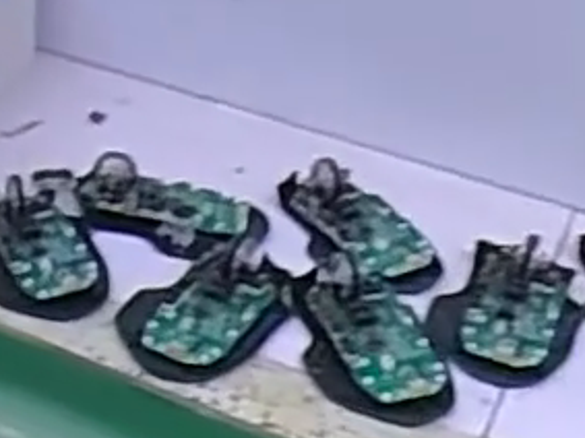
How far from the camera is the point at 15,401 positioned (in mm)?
571

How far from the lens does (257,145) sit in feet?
2.705

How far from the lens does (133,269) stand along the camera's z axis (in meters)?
0.671

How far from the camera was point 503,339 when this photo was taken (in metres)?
0.668

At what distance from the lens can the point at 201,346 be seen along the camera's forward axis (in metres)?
0.618

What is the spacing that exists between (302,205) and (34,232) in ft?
0.564

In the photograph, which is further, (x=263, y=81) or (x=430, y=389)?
(x=263, y=81)

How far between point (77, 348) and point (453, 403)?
7.63 inches

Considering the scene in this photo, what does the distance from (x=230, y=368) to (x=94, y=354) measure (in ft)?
0.234

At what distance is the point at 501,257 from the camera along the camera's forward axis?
2.357 feet

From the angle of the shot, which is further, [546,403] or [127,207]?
[127,207]

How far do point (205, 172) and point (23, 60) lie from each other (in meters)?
0.165

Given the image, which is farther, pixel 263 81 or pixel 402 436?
pixel 263 81

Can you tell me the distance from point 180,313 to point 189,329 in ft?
0.048

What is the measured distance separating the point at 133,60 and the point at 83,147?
122mm

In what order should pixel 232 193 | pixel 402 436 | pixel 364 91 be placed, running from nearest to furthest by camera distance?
1. pixel 402 436
2. pixel 232 193
3. pixel 364 91

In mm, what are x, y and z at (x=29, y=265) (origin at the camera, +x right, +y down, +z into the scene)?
(-144, 25, 642)

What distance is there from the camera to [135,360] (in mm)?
605

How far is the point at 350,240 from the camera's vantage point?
722mm

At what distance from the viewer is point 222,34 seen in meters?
0.889

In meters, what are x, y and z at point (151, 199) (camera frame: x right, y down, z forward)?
(-0.084, -0.012, 0.717)

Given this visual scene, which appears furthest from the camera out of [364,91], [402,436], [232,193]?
[364,91]

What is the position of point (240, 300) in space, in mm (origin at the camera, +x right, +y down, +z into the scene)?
(-28, 45, 654)
